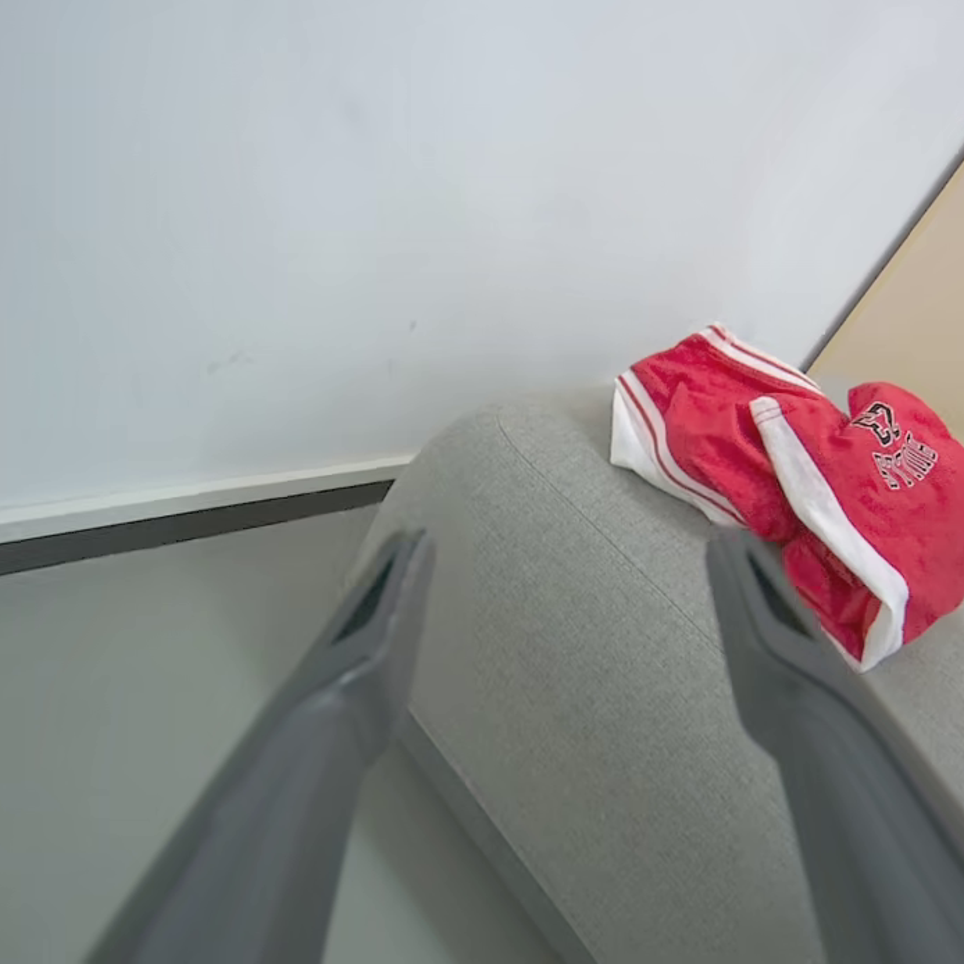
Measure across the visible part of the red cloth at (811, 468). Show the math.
Real size ≈ 24.9 cm
Opposite edges: (670, 349), (963, 598)
Size in pixels = √((963 − 670)² + (598 − 349)²) = 385 px
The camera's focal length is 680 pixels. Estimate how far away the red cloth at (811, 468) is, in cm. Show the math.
Depth = focal length × real size / size in pixels = 680 × 24.9 / 385 = 44.0 cm
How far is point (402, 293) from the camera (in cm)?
67.0
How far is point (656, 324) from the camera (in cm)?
105.6
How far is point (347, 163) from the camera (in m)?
0.538
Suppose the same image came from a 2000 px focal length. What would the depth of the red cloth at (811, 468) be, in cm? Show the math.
Depth = focal length × real size / size in pixels = 2000 × 24.9 / 385 = 129.4 cm
